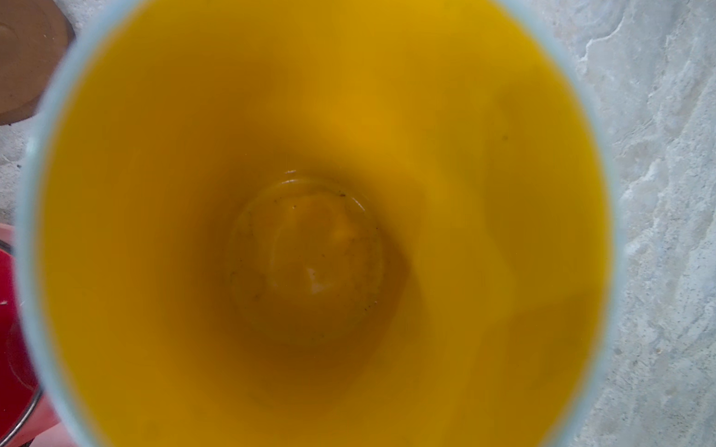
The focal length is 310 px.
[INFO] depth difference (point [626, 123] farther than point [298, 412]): 9.5 in.
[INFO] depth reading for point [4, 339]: 6.0 in.
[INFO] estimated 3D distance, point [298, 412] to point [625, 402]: 11.3 in.
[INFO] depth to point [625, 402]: 9.9 in.
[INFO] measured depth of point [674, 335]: 10.7 in.
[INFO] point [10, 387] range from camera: 5.8 in.
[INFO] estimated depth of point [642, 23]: 13.6 in.
